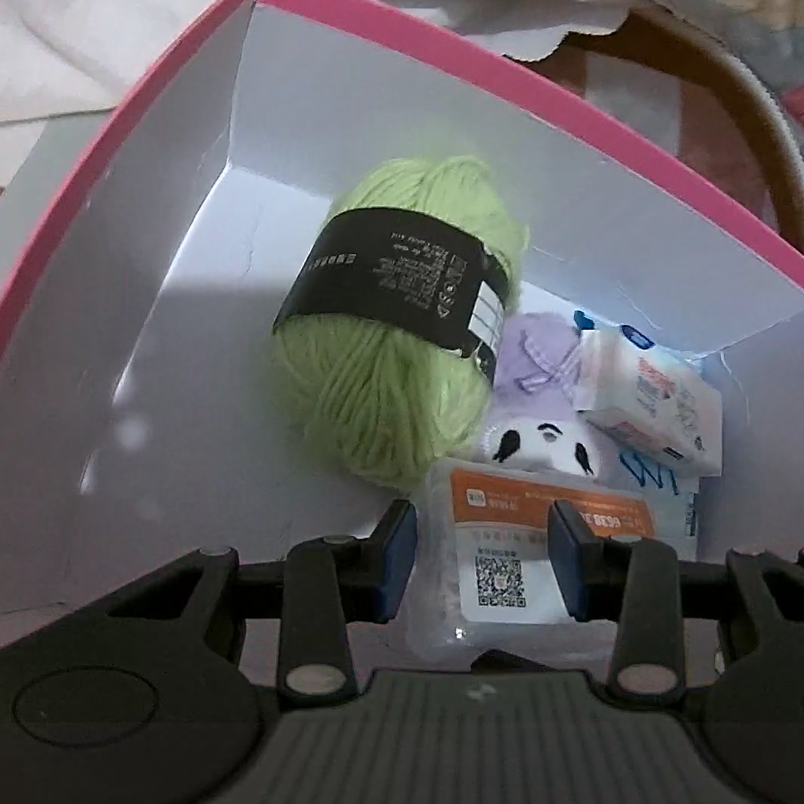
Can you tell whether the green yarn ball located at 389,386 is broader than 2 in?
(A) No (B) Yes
B

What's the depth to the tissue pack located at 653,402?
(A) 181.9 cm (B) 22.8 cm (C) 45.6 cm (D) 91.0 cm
B

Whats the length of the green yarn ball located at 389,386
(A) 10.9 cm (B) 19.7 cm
A

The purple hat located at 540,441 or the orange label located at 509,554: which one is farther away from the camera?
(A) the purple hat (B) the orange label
A

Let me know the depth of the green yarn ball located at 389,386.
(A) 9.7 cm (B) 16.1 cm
B

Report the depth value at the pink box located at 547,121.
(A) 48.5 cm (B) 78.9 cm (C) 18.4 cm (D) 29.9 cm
C

